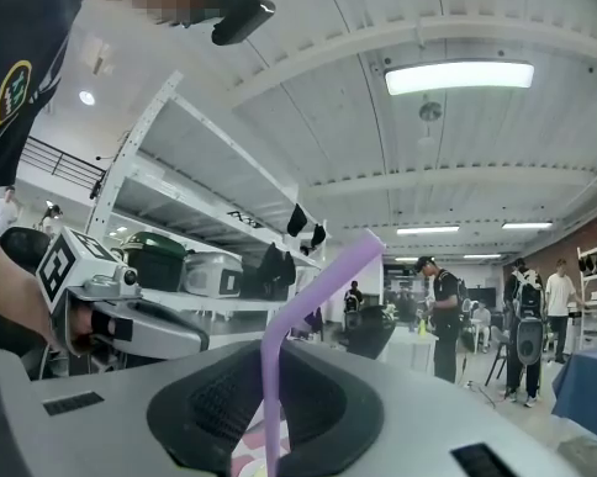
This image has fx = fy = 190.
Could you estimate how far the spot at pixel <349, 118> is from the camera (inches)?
~71.5 in
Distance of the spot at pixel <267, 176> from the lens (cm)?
~122.2 cm
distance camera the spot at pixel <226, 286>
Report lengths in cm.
~97.2 cm
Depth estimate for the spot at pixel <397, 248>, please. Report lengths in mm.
~5464 mm
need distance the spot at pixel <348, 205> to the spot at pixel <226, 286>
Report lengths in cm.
~314.2 cm
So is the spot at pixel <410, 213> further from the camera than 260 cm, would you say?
Yes
